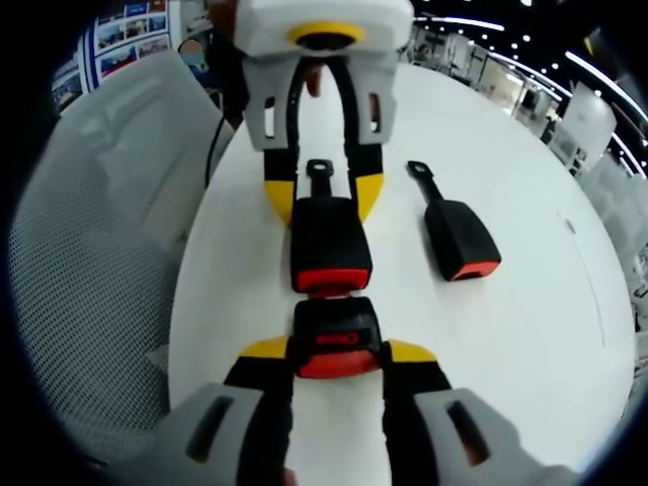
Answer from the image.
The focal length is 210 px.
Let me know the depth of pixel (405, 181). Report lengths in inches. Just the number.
8.5
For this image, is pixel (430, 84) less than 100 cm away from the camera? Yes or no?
yes
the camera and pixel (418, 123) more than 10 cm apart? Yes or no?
yes
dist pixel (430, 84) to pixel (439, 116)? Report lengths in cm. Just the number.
47.9
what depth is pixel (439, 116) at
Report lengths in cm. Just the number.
36.2
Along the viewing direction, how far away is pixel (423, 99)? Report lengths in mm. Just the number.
431
